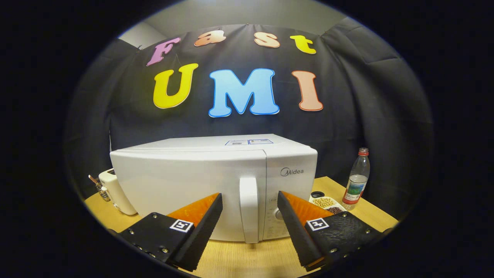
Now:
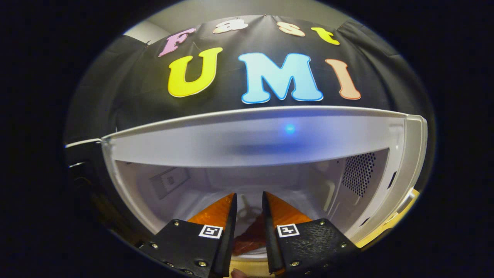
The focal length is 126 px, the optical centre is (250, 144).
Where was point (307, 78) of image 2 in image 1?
[266, 94]
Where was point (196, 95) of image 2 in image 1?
[175, 108]
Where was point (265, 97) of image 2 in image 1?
[227, 111]
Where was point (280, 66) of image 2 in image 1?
[243, 83]
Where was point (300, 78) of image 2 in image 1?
[259, 94]
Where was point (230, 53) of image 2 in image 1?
[204, 68]
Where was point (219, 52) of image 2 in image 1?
[195, 68]
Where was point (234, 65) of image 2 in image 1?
[206, 81]
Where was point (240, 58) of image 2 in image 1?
[211, 75]
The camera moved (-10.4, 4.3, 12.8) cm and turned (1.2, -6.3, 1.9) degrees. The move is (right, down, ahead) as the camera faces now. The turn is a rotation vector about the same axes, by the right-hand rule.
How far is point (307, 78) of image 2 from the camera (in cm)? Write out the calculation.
Match in image 1: (266, 94)
Lens distortion: too large to triangulate
Depth ~ 41.3 cm
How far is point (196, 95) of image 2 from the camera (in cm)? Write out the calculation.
Match in image 1: (175, 108)
Lens distortion: too large to triangulate
Depth ~ 44.4 cm
